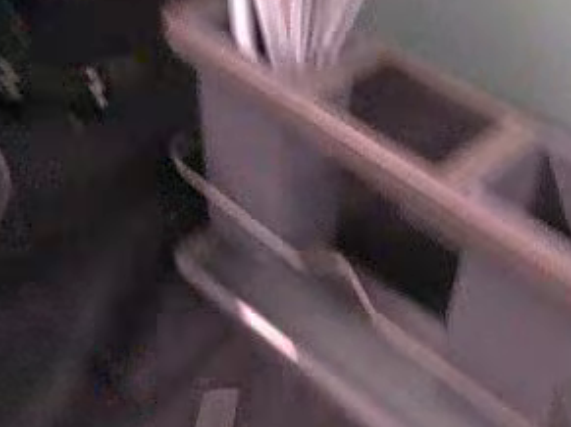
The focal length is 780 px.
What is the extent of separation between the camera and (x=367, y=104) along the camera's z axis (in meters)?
0.321

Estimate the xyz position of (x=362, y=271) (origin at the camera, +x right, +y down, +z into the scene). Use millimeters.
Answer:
(44, 32, 445)

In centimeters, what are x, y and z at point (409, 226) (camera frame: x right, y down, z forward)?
(7.6, 0.7, 47.4)

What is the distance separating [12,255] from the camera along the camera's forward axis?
448 mm

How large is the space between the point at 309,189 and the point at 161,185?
156 mm

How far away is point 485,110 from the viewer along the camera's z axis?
0.965 feet

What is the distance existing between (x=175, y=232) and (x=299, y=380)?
0.402 ft

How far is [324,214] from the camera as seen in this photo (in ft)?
1.264

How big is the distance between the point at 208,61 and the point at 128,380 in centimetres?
16.7

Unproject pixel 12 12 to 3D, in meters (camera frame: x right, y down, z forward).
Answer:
(-0.146, -0.108, 0.416)

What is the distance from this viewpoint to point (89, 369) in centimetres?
39.7

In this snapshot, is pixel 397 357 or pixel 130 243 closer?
pixel 397 357

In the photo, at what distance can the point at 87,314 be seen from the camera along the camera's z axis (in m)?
0.420

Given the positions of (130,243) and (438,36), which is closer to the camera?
(130,243)

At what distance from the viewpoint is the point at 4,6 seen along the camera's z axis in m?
0.417

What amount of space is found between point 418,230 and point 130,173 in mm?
184

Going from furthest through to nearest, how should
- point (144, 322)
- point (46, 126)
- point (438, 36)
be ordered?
point (438, 36)
point (46, 126)
point (144, 322)

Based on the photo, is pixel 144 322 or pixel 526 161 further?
pixel 144 322

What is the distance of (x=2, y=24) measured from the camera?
0.407 metres

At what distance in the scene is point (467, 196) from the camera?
0.835 feet

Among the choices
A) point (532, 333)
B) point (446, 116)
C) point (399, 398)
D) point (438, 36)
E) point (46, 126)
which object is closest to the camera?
point (532, 333)

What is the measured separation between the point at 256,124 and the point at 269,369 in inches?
5.21

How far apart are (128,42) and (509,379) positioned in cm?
43.5
